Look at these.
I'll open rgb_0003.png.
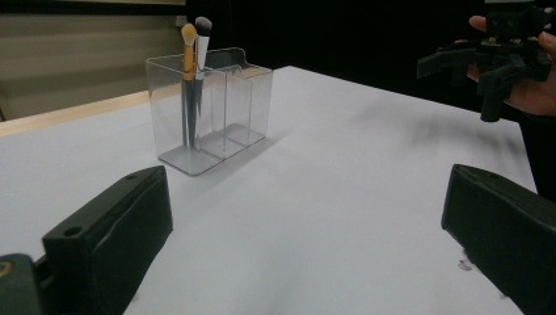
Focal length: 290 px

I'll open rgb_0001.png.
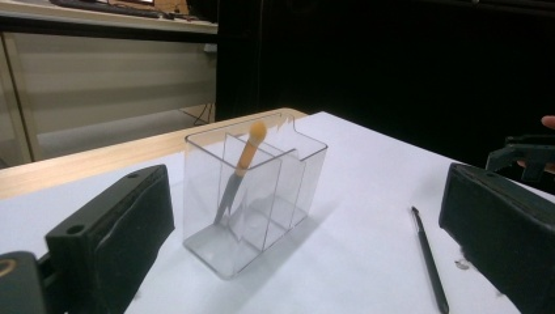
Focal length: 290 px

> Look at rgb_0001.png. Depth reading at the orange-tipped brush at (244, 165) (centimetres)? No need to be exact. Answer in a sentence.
The orange-tipped brush at (244, 165) sits about 18 centimeters away.
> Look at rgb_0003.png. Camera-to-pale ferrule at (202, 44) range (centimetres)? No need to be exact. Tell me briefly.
Maybe 21 centimeters.
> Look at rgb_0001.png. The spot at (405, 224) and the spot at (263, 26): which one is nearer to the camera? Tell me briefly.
The spot at (405, 224), by the look of it.
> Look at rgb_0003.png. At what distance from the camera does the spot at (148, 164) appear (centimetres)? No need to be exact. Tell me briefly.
About 29 centimeters from the camera.
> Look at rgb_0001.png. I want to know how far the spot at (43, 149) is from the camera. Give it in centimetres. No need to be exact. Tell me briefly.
About 139 centimeters from the camera.
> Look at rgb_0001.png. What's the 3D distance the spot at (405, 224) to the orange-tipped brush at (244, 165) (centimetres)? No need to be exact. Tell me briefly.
Around 24 centimeters, point to point.
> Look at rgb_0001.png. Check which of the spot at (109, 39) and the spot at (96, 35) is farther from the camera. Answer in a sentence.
The spot at (109, 39) is more distant.
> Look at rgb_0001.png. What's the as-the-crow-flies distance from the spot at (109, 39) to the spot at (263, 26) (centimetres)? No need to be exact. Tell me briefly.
Somewhere around 71 centimeters.
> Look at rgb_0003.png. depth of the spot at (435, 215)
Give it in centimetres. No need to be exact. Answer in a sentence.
The depth is 27 centimeters.
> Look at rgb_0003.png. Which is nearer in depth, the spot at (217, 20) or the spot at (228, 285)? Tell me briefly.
The spot at (228, 285), it seems.
